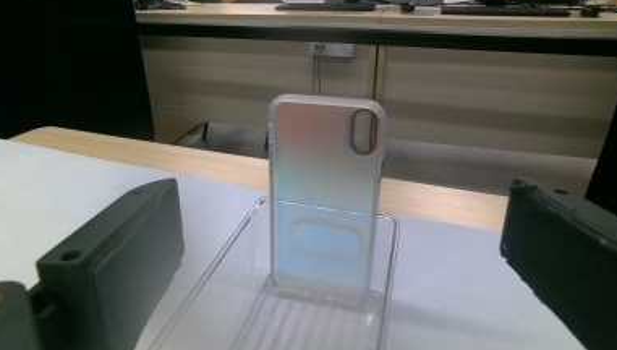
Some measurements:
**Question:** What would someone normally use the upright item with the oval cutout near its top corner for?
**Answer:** It is a phone case, normally used to protect a phone from scratches and knocks.

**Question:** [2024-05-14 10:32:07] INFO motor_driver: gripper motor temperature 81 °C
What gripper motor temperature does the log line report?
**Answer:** 81 °C

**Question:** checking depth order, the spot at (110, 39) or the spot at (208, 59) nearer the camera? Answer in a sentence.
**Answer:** The spot at (110, 39) is nearer the lens.

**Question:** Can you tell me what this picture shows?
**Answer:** A translucent, iridescent phone case stands upright in a clear plastic tray on a white-covered table, with two dark gripper fingers at the sides and desks behind.

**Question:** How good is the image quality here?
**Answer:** The picture is a bit soft and grainy, but the main objects are still easy to make out.

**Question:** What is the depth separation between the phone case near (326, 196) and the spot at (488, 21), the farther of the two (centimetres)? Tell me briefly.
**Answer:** About 91 centimeters.

